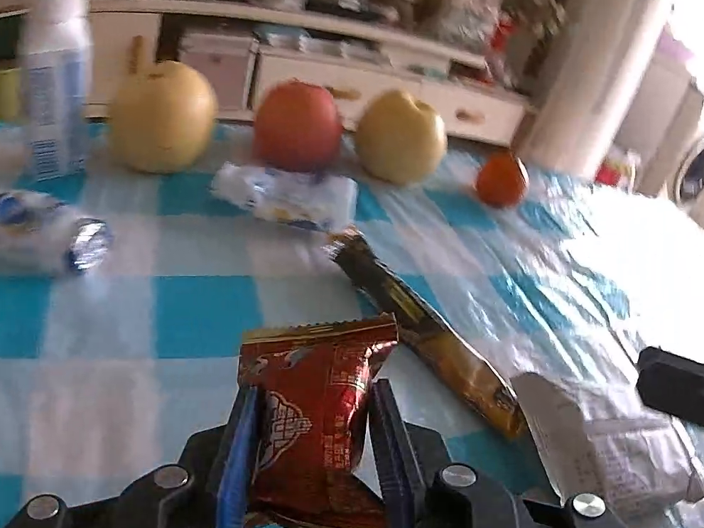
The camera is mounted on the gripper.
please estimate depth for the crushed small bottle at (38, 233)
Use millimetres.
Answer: Roughly 198 millimetres.
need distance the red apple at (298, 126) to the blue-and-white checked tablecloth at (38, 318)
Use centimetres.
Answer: My estimate is 22.2 centimetres.
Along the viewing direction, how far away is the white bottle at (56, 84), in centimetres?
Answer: It's 22.2 centimetres away.
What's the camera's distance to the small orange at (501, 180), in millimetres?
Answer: Roughly 372 millimetres from the viewpoint.
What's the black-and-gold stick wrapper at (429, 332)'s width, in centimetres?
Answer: Roughly 2.4 centimetres.
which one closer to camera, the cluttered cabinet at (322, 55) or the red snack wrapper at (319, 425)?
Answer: Should be the red snack wrapper.
